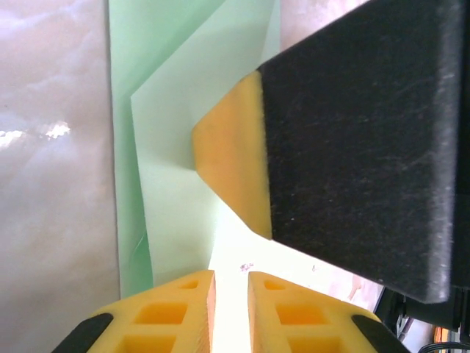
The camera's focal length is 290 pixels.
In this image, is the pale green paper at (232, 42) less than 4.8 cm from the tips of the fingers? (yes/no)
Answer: No.
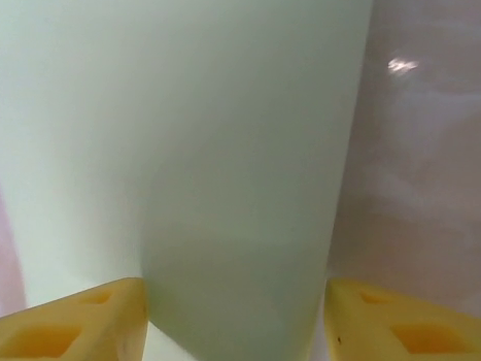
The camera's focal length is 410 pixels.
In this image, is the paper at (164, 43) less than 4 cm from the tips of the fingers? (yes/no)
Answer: No.
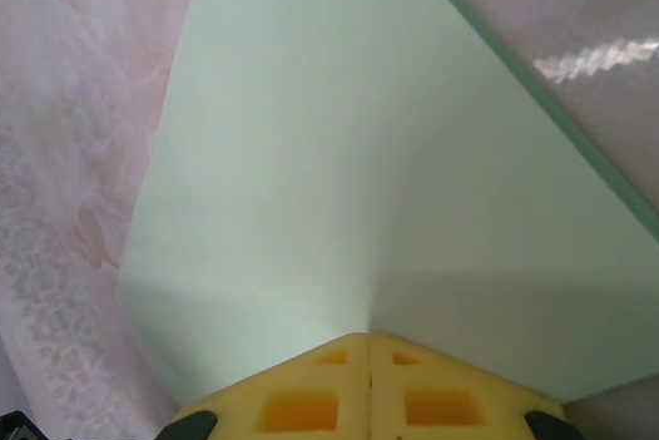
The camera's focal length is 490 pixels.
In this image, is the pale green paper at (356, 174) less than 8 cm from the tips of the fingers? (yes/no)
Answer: Yes.
